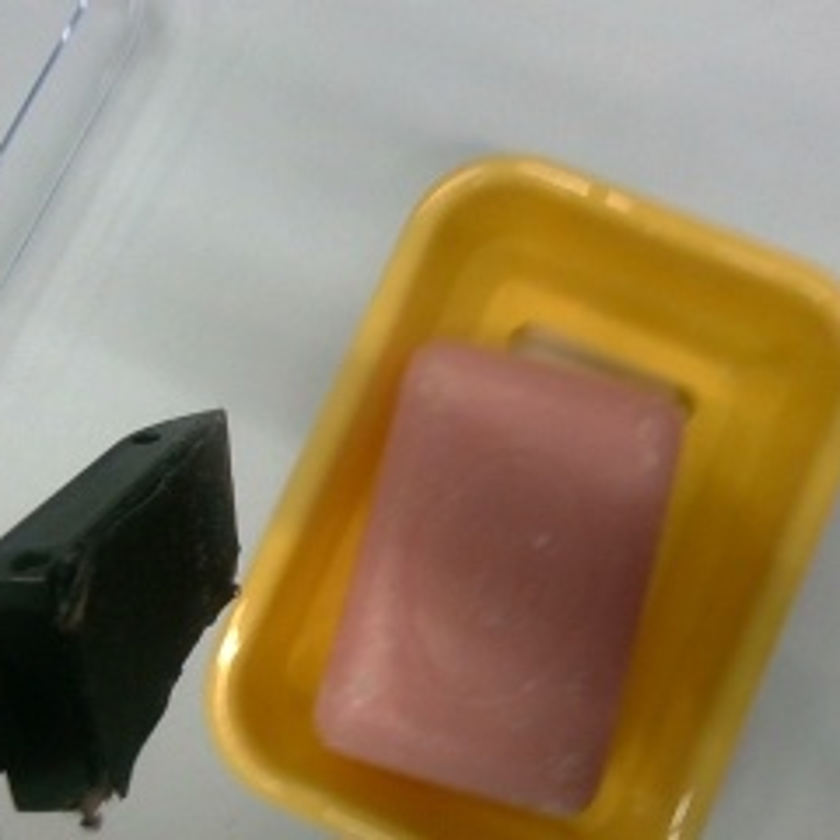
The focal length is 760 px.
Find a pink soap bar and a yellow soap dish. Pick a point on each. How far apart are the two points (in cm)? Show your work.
Pink soap bar: pixel (505, 579), depth ≈ 13.1 cm
Yellow soap dish: pixel (778, 351), depth ≈ 15.2 cm
Offset in the image plane ≈ 6.9 cm
Depth offset = 15.2 - 13.1 = 2.1 cm
Straight-line distance = √(offset in the image plane² + depth offset²) = √(6.9² + 2.1²) = 7.2 cm
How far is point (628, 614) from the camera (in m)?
0.131
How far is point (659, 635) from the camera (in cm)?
15.5
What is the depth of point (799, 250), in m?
0.175
